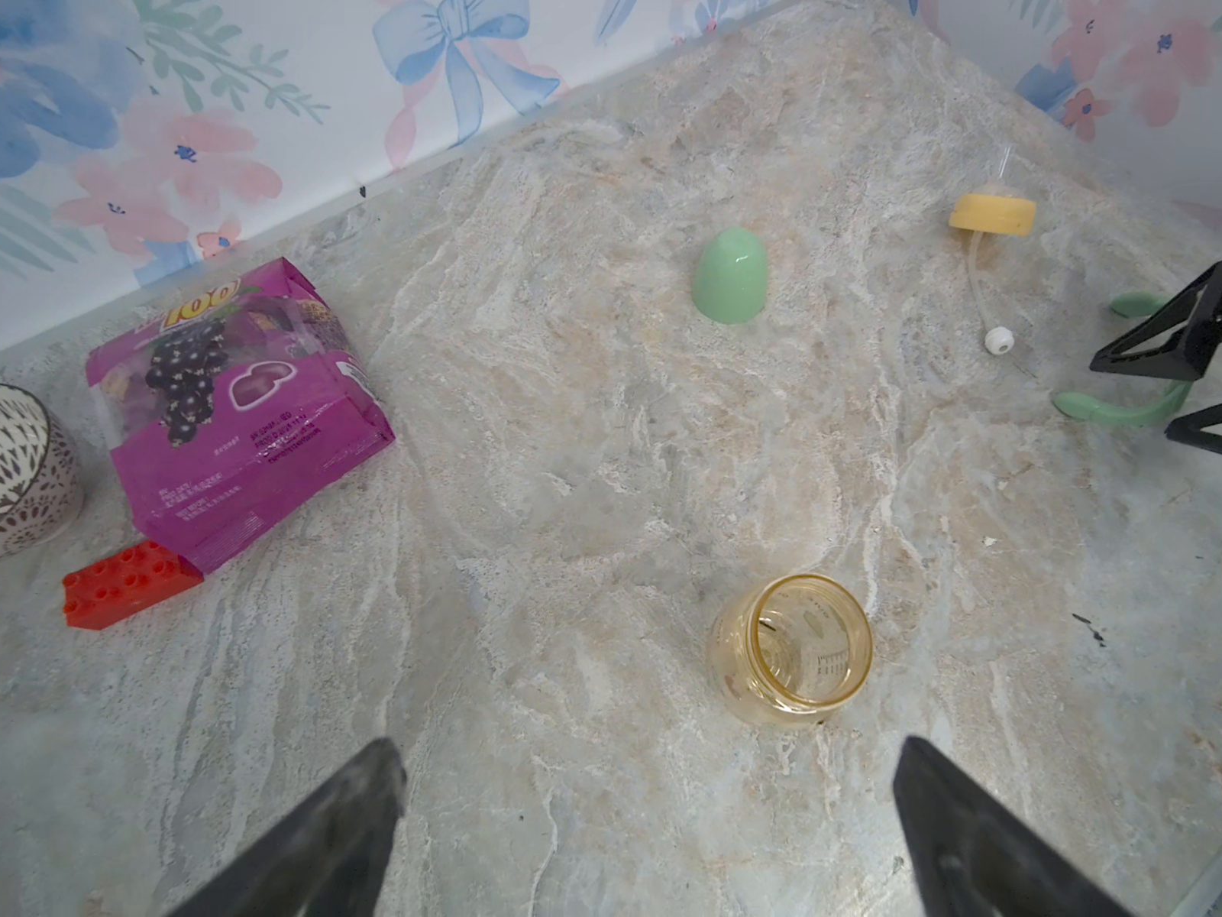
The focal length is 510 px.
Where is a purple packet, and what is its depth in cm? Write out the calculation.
Pixel: (242, 415)
Endpoints: (178, 308), (284, 516)
Apparent span = sqrt((284 - 178)**2 + (516 - 308)**2) = 233 px
True span ~ 14.4 cm
Distance from the camera = focal length * true span / apparent span = 510 * 14.4 / 233 = 31.5 cm
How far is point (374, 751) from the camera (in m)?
0.09
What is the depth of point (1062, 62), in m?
0.53
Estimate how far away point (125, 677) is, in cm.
30.9
